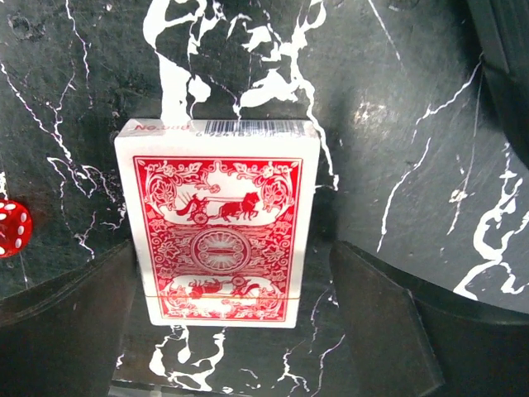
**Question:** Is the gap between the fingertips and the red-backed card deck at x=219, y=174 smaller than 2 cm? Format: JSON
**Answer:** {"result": false}

